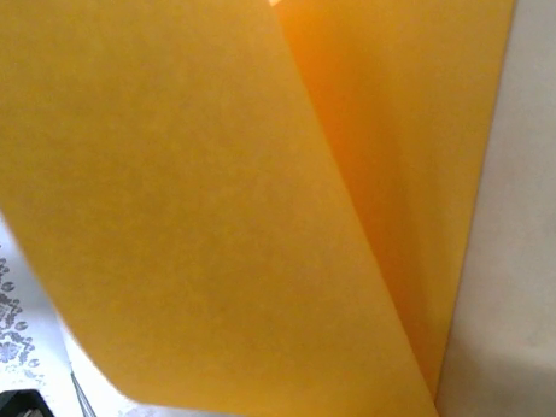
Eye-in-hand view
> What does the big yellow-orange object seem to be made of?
Paper or thin card
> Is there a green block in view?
No, there isn't.
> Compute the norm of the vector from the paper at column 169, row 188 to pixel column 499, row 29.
About 4.0 centimetres apart.
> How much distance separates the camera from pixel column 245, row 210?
Estimated at 5.7 centimetres.
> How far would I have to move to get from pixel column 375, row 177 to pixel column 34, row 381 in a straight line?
Somewhere around 75.8 centimetres.
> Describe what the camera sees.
A large yellow-orange sheet or folder, apparently folded or overlapping, fills most of the view. A plain beige surface is on the right, and a white surface with a grey floral pattern shows at the lower left. Part of something black is in the bottom left corner.
